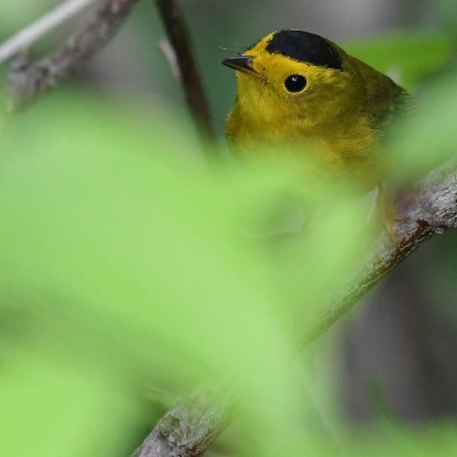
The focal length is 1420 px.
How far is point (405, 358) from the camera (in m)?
0.32
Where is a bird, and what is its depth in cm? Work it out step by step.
Pixel: (315, 104)
Edge pixels: (223, 59), (385, 140)
Span in pixels = √((385 - 223)² + (140 - 59)²) = 181 px
Actual span ≈ 3.4 cm
Depth = focal length × actual span / span in pixels = 1420 × 3.4 / 181 = 26.7 cm
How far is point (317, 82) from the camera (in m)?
0.27
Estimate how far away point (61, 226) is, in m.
0.12
